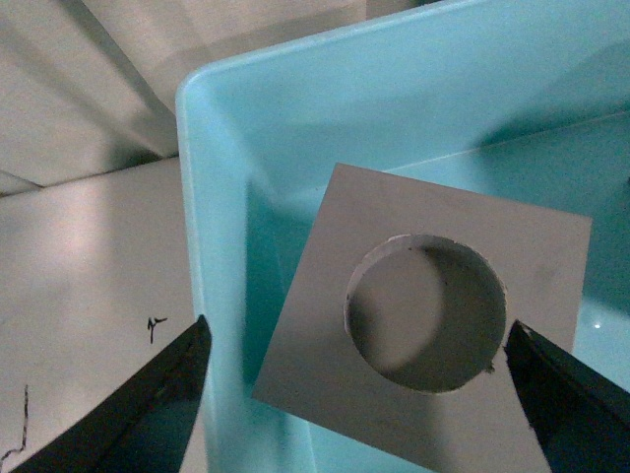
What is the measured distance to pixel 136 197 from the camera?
263 mm

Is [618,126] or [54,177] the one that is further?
[54,177]

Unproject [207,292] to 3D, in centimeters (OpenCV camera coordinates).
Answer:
(-3.4, 1.6, 12.5)

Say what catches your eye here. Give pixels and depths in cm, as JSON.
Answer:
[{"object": "round-hole cube", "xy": [423, 326], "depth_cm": 12.8}]

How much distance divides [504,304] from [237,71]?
128mm

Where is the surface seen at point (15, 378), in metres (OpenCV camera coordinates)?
(-0.177, 0.081, 0.230)

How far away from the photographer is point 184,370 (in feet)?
0.275

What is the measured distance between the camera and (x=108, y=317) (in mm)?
235

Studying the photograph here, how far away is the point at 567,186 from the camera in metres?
0.223

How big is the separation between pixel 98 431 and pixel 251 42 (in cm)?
15.9

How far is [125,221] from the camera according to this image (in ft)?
0.846

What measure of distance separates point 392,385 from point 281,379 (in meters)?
0.035

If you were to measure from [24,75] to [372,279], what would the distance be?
185mm

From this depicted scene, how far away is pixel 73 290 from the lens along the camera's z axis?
0.245 meters

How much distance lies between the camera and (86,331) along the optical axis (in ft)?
0.767

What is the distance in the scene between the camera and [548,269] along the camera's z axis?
4.88 inches

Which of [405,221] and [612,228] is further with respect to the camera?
[612,228]

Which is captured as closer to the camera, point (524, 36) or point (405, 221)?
point (405, 221)
